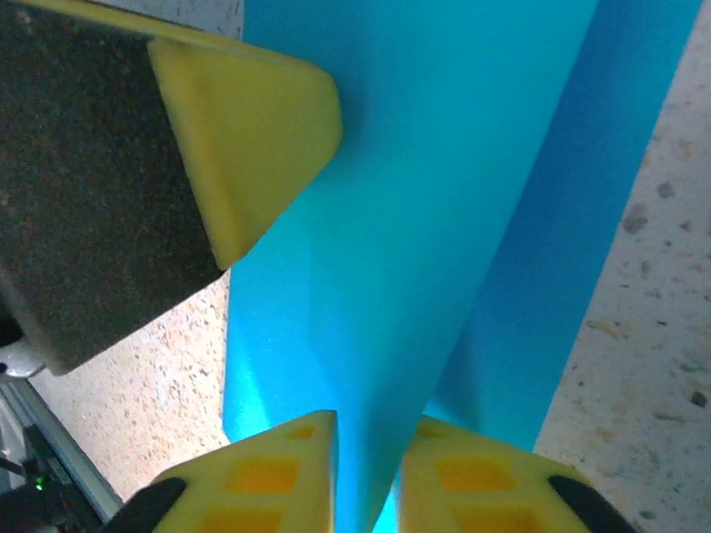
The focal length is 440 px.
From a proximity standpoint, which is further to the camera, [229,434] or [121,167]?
[229,434]

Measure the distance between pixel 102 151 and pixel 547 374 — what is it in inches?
3.10

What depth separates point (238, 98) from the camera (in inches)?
2.56

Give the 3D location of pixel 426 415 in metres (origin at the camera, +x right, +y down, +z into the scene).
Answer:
(0.014, 0.029, 0.087)

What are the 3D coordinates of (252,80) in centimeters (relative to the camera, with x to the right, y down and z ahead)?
(-1.6, -2.9, 6.7)

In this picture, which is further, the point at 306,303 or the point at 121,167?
the point at 306,303

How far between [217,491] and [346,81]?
3.27 inches

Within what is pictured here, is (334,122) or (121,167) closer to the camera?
(121,167)

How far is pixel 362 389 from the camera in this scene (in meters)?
0.108

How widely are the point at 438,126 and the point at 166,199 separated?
50mm

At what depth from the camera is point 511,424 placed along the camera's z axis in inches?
3.26

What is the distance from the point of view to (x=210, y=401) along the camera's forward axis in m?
0.166

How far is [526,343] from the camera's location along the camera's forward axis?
7.8cm

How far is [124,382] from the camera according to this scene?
228 mm

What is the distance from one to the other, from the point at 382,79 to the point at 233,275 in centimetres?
7.8

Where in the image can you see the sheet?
(444, 221)

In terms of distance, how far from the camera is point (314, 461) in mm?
69

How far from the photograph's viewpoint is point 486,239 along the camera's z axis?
0.263ft
